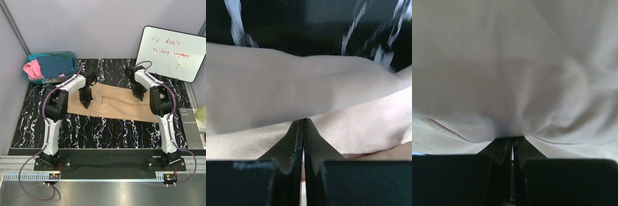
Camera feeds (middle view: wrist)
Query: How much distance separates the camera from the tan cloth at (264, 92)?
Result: 11.3 cm
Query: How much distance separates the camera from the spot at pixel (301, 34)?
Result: 10.8 cm
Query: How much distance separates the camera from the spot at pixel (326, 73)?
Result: 12.1 cm
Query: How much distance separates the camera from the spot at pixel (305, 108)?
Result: 12.4 cm
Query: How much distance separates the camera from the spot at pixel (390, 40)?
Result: 13.3 cm
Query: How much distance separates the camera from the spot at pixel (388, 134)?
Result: 19.5 cm
